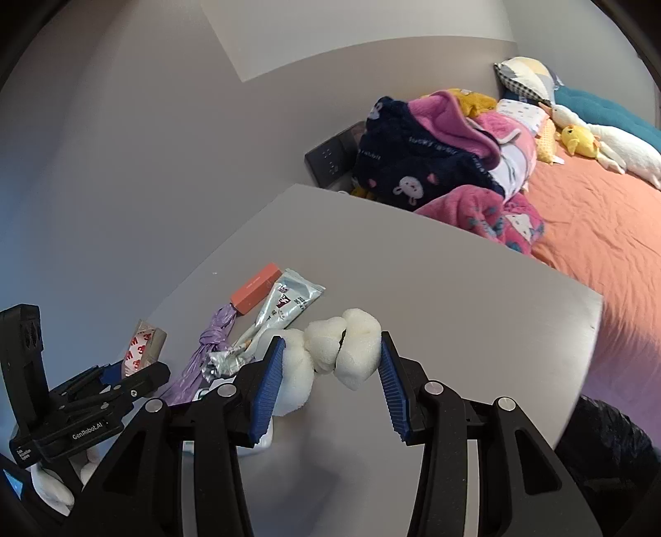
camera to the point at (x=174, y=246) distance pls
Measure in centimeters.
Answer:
around 35.2 cm
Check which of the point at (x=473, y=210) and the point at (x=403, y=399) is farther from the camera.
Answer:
the point at (x=473, y=210)
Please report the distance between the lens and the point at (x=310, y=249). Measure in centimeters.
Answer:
around 30.8 cm
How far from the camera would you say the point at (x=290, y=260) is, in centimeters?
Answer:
around 30.9 cm
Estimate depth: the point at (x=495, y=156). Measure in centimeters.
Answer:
around 31.9 cm
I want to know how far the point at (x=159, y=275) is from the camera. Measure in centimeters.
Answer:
around 35.0 cm
